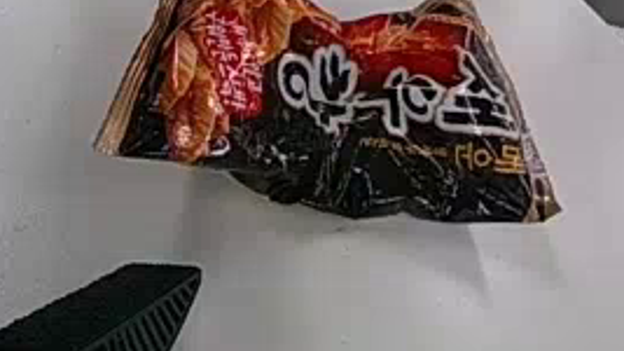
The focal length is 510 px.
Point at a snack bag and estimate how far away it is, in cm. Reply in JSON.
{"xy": [356, 113], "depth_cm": 24.9}
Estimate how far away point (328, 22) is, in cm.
25.3
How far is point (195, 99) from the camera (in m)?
0.190
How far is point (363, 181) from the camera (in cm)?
23.7
